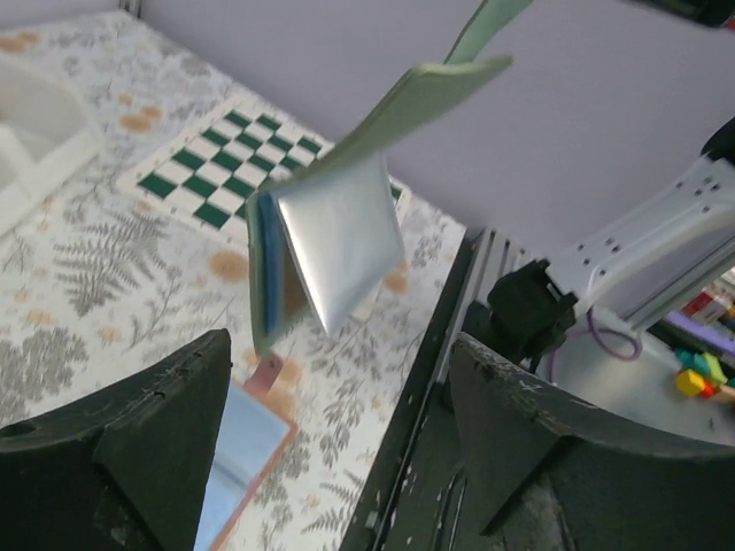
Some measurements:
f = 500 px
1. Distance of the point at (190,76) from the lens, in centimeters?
77.9 cm
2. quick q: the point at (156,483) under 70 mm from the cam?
no
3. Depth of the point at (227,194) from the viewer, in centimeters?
62.6 cm
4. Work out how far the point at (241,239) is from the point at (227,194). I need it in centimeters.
7.9 cm
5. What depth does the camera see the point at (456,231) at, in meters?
0.818 m
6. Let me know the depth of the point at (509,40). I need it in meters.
0.707 m
